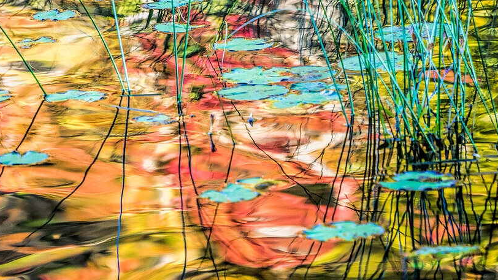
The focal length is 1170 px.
Depth to the lily pad located at (343,231), please. Reply in plain English.
Answer:
It's 9 ft away.
In three-dimensional space, how far apart are the spot at (211,224) and the lily pad located at (343,231)? Reply in plain English.
Answer:
About 1 ft, straight-line.
Report the depth value at the spot at (214,236). Reply in plain English.
Answer:
About 9 ft.
Say the depth of the spot at (291,121). Reply in plain English.
Answer:
Roughly 10 ft from the viewpoint.
Range to the spot at (211,224)? Reply in plain English.
Answer:
Estimated at 9 ft.
For this image, determine the depth of the spot at (297,138). Reply in plain English.
Answer:
Estimated at 10 ft.
